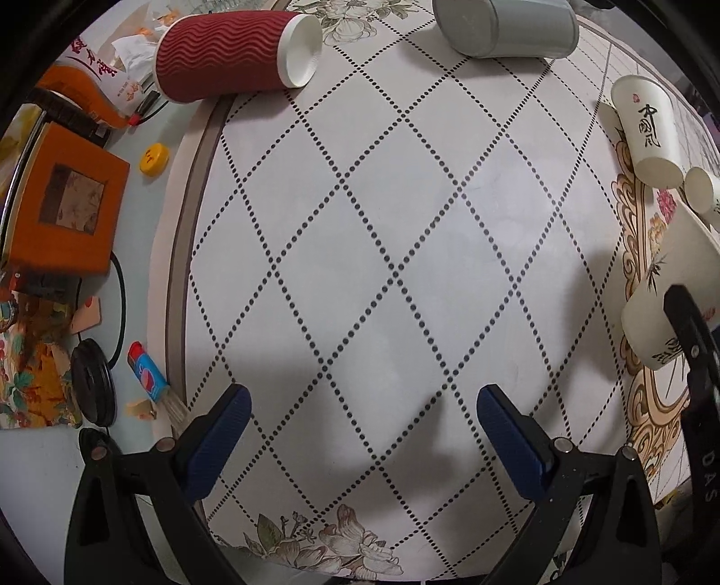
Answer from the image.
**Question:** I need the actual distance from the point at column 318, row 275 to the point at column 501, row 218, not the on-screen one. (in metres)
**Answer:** 0.101m

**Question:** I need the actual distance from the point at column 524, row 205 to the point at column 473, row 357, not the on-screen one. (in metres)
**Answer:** 0.089m

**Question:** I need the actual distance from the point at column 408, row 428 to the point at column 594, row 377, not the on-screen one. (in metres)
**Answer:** 0.115m

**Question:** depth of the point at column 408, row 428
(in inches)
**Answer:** 5.0in

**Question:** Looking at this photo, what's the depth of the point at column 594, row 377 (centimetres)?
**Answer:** 11.5cm

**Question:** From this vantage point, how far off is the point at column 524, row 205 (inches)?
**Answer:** 5.0in

